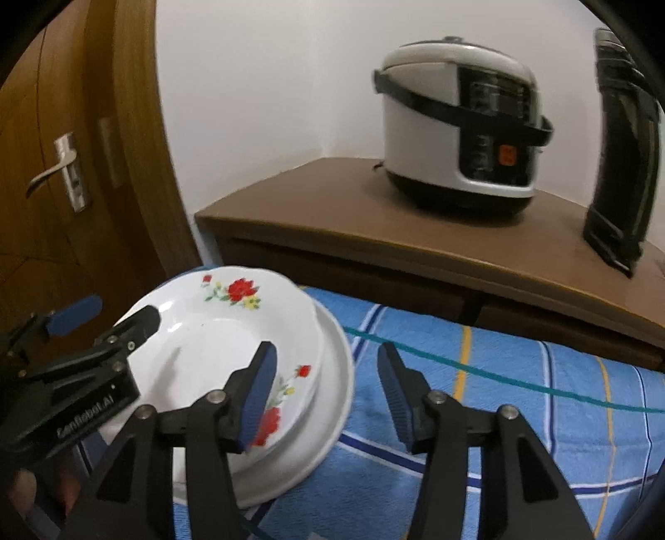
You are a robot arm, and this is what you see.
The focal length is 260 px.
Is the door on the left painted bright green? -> No, it's brown wood.
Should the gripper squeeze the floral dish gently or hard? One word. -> Gently
Say the depth of point <286, 87>. Use mm. A rough figure will do. Leave out the unit. -> 405
Estimate how far from the lens the blue checked cloth located at <516, 389> is. Use mm. A rough figure will do. Leave out the unit. -> 133
Measured from the camera, is point <296, 80> farther than the point located at <333, 399>? -> Yes.
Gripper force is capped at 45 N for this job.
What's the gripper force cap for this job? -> The gripper force is capped at 45 N.
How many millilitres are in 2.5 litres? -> 2500 millilitres
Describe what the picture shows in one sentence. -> A black gripper is held near flower-patterned white dishware on a blue checked cloth, with a cooker on a brown surface and a wooden door behind.
Can you estimate how far the point located at <333, 399> is from the blue checked cloth located at <516, 389> in mm? A rough figure will do. Leave out the unit. -> 133
